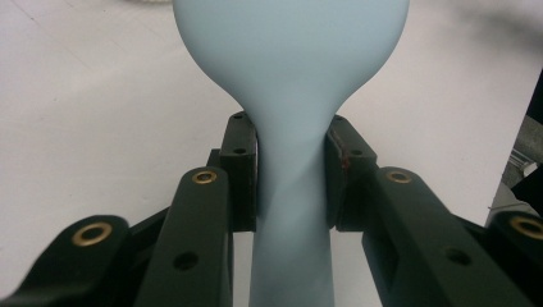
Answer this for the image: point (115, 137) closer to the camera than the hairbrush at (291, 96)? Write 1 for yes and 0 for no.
0
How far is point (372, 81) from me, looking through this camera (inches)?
9.5
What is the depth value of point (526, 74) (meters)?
0.291
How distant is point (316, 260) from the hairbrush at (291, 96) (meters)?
0.050
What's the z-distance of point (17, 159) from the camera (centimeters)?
15.6
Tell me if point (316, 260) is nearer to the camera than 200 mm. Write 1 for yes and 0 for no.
1
